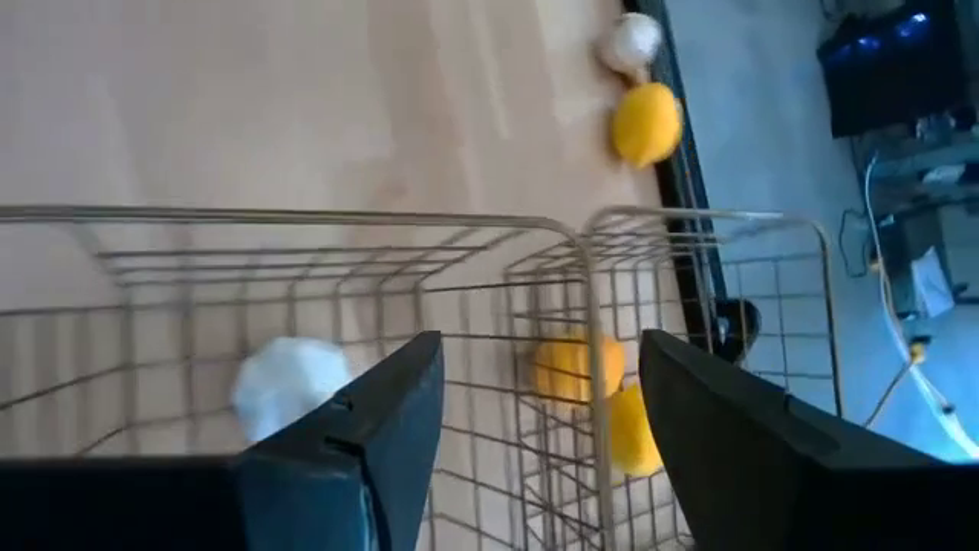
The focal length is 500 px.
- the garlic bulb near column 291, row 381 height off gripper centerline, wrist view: Down: 0.078 m.
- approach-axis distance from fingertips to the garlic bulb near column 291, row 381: 0.111 m.
